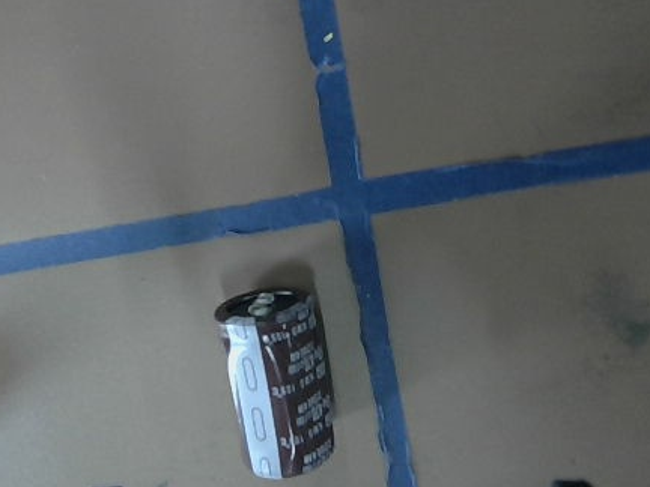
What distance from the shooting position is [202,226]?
8.56 inches

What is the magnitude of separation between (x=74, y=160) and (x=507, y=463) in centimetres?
17.1

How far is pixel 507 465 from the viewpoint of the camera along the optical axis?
0.233 m

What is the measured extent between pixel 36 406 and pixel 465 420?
14.6 centimetres

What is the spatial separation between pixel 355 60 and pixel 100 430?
0.151 meters

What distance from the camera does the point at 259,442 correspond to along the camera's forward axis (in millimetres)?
205

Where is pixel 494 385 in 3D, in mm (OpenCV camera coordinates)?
(54, 45, 226)

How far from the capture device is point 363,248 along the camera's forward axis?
0.711 ft

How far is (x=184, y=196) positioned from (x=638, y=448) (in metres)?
0.166

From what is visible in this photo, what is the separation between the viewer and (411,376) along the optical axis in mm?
227

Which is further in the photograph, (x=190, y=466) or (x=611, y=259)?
(x=190, y=466)

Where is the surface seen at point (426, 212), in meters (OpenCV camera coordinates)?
(0.031, -0.009, 0.213)

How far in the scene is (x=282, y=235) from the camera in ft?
0.712

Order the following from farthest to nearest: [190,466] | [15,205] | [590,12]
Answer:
1. [190,466]
2. [15,205]
3. [590,12]

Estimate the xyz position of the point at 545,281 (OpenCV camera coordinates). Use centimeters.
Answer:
(6.7, 1.2, 21.7)

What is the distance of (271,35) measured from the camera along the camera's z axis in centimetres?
20.2

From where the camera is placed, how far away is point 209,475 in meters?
0.240

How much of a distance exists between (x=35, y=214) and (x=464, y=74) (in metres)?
0.139

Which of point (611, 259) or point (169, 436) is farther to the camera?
point (169, 436)

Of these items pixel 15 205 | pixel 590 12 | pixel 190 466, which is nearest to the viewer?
pixel 590 12

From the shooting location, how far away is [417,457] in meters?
0.234

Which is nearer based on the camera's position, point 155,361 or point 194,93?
point 194,93
